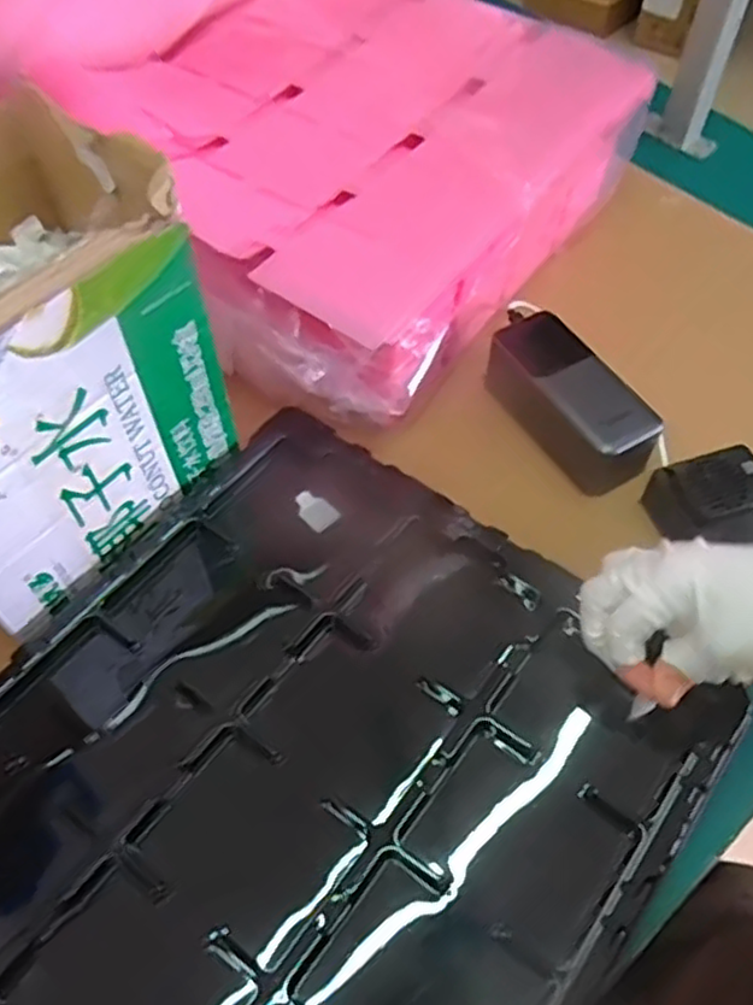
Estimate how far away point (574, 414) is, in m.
0.528
